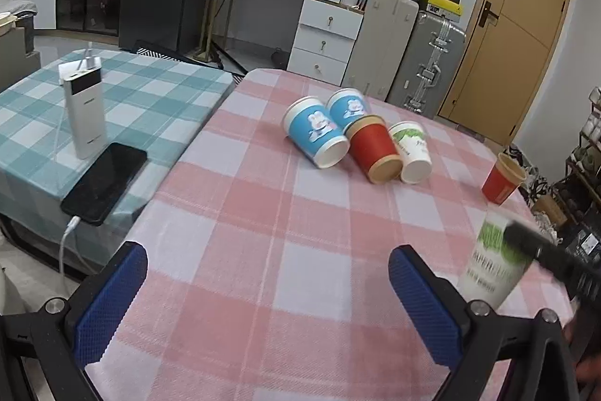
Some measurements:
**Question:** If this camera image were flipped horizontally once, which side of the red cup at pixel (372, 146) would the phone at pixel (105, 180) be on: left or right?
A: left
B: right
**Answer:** B

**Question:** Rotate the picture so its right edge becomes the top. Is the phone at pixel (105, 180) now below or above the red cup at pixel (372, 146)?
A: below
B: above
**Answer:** A

